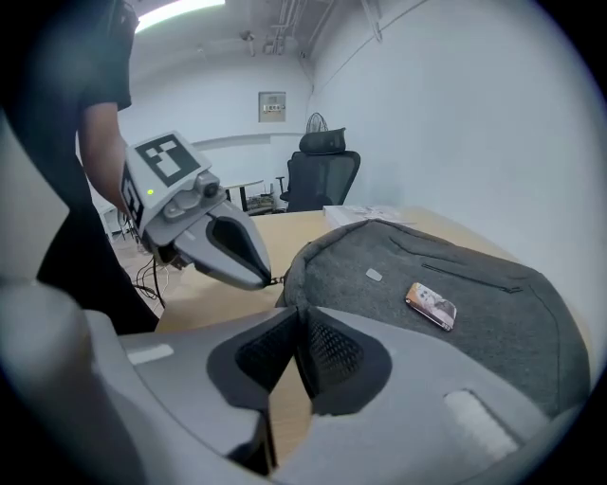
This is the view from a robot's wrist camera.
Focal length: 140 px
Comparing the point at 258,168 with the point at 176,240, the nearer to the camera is the point at 176,240.
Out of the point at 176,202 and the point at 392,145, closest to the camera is the point at 176,202.
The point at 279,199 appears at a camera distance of 2.38 m.
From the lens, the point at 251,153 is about 2.07 m away.
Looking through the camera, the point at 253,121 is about 1.82 m away.
